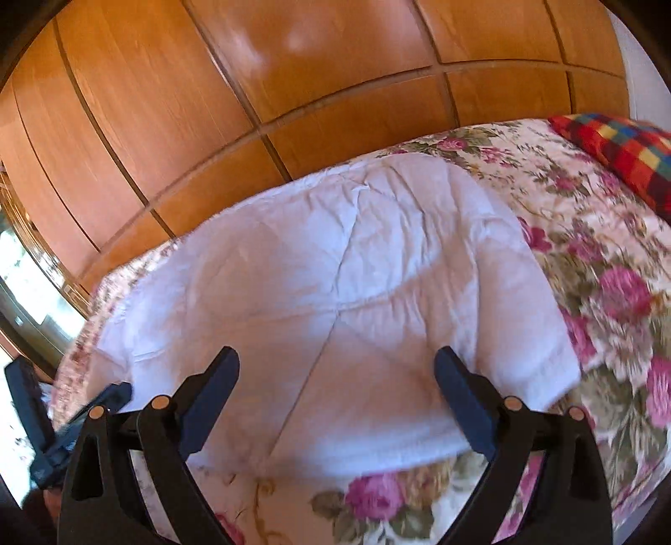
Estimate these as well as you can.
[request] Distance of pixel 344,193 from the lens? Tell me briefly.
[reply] Roughly 8.2 inches from the viewpoint.
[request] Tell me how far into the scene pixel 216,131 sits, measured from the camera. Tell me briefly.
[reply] 18.3 inches from the camera.
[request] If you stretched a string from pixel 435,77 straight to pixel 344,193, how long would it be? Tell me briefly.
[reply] They're about 17.1 inches apart.
